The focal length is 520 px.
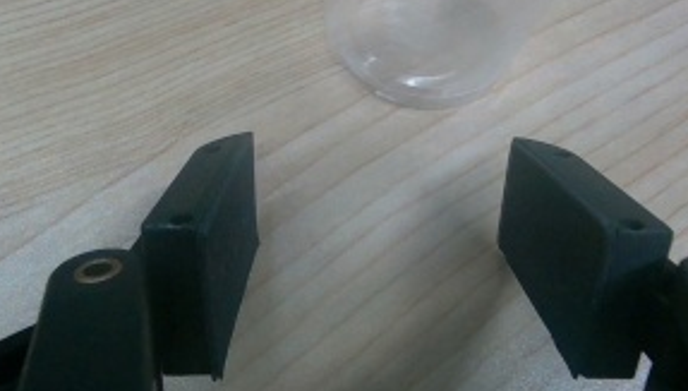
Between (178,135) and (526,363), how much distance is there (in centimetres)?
8.7

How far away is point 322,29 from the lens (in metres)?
0.14

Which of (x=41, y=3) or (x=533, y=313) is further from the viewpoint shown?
(x=41, y=3)

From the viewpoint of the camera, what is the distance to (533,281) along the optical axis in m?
0.09

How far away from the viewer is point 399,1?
135mm

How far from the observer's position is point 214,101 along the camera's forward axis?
0.403 feet

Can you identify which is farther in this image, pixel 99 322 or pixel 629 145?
pixel 629 145

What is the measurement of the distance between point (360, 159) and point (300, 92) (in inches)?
0.92

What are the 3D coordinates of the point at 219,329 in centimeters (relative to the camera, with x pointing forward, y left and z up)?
(7.3, 1.7, -1.8)

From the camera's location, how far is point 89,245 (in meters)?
0.10

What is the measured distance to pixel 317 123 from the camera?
122 mm

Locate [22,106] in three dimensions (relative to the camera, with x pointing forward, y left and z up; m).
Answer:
(0.118, 0.075, 0.021)

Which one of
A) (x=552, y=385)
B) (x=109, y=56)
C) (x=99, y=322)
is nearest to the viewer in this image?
(x=99, y=322)

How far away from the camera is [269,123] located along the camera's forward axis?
0.12 metres

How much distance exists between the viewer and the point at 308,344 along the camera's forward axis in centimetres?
10.1

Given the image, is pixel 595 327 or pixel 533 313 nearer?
pixel 595 327

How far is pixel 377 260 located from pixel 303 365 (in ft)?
0.08

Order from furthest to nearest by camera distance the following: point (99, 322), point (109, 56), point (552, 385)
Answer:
point (109, 56), point (552, 385), point (99, 322)

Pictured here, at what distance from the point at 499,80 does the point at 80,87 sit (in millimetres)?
104

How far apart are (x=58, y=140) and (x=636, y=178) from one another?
0.438ft

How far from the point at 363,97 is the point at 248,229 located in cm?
5.1

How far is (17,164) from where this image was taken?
112 millimetres

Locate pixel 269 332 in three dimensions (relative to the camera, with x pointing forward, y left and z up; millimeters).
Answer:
(101, 14, -26)
